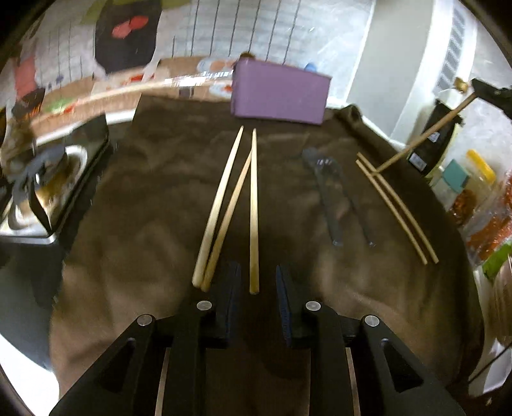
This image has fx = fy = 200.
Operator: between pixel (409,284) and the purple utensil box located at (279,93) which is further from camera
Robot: The purple utensil box located at (279,93)
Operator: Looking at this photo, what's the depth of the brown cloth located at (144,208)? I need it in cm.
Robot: 16.7 cm
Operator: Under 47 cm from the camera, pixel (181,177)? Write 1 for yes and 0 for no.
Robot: 1
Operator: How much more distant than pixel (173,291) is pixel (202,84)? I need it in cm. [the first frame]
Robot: 21.8 cm
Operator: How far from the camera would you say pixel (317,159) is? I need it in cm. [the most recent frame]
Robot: 26.6 cm
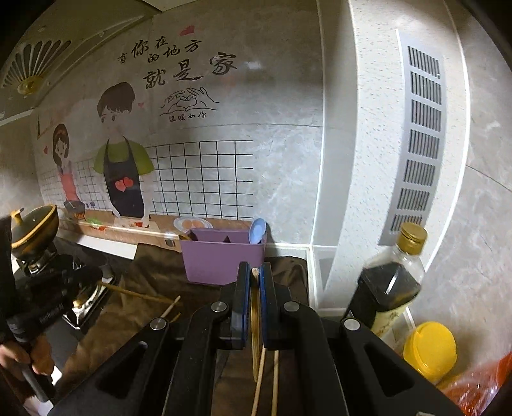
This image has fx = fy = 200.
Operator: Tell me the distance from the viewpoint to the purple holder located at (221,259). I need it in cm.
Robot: 40.4 cm
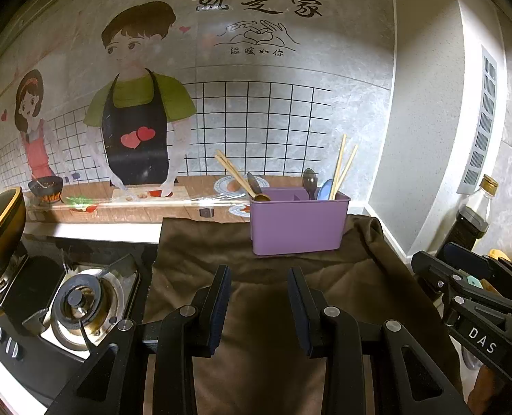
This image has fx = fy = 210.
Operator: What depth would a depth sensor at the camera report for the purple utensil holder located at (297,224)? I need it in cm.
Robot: 37.0 cm
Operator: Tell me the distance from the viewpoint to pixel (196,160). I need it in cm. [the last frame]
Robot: 41.4 cm
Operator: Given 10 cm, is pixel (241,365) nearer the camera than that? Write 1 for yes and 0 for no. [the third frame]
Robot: 0
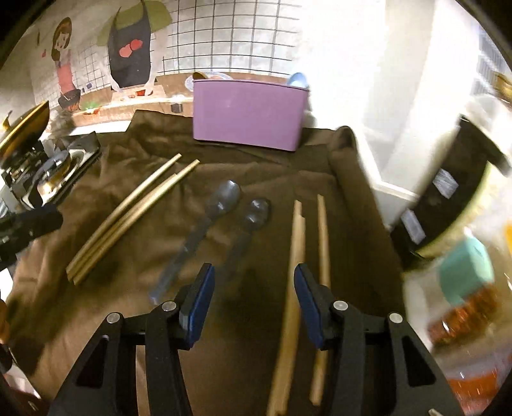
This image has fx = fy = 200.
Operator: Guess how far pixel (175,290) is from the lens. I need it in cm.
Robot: 16.3 cm
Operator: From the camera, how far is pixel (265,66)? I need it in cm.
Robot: 29.6 cm
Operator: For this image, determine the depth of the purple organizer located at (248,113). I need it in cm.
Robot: 27.2 cm
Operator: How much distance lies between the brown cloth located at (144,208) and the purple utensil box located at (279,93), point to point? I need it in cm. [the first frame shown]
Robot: 28.6 cm
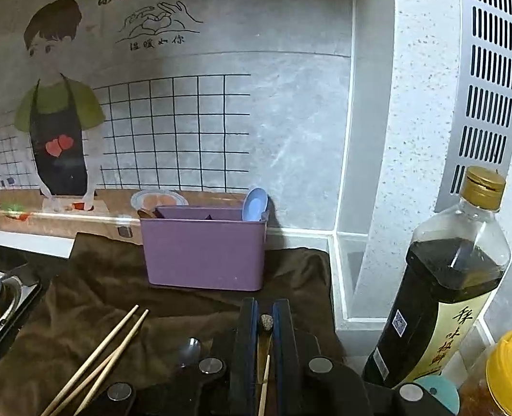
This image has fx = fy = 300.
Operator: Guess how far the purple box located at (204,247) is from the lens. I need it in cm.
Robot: 40.6 cm
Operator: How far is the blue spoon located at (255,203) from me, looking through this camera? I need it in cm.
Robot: 45.6 cm
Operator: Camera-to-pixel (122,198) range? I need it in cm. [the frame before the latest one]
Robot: 23.0 cm
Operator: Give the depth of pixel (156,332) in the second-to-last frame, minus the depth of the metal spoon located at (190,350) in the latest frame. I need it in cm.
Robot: -27.3 cm
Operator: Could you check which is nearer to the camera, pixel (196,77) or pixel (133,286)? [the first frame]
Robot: Pixel (133,286)
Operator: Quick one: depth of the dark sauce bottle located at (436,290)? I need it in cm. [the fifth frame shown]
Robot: 18.2 cm
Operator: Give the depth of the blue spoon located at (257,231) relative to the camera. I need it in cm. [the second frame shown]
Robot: 44.8 cm
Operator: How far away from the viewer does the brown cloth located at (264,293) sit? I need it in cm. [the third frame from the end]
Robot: 32.2 cm
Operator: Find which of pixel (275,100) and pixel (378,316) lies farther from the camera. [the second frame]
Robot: Pixel (275,100)
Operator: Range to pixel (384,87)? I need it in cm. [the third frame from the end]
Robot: 33.3 cm
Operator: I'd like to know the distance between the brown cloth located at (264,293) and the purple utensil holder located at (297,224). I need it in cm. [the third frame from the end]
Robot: 13.3 cm
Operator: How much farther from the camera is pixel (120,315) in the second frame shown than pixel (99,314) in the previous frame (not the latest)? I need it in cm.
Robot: 19.3 cm
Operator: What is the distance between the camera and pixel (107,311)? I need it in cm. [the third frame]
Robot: 25.5 cm
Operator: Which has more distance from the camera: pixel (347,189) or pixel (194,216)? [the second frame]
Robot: Pixel (194,216)
